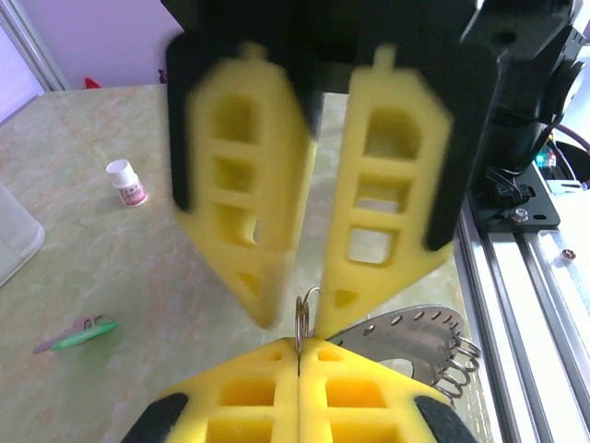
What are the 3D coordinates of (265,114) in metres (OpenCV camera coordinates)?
(-0.006, -0.022, 0.076)

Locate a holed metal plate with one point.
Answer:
(415, 333)

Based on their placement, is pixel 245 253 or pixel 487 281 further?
pixel 487 281

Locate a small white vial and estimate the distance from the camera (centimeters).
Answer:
(126,182), 40.3 centimeters

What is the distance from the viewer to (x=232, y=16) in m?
0.074

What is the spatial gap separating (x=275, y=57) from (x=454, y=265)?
28.9 centimetres

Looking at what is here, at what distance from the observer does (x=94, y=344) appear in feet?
0.995

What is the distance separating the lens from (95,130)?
0.574 m

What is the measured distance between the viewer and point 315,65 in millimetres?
107

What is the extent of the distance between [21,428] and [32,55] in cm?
71.0

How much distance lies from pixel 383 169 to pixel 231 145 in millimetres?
33

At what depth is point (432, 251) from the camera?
7.6cm

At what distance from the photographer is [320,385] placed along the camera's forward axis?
0.223 ft

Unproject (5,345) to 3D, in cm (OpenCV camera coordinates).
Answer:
(-25.3, 10.9, 31.4)

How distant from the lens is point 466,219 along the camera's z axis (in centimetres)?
35.0

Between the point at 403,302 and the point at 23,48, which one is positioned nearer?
the point at 403,302

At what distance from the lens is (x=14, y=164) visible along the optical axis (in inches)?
20.90

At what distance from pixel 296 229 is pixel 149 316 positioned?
0.851 ft

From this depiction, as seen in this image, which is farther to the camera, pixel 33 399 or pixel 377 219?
pixel 33 399

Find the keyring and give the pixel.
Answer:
(303, 316)
